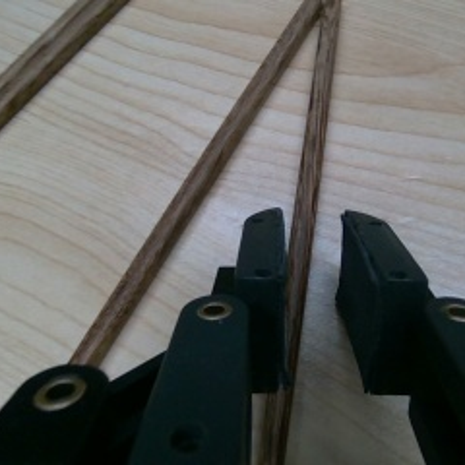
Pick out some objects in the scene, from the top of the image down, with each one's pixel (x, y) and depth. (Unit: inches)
- brown wooden stick: [107, 326], 4.4 in
- brown wooden stick: [278, 405], 3.9 in

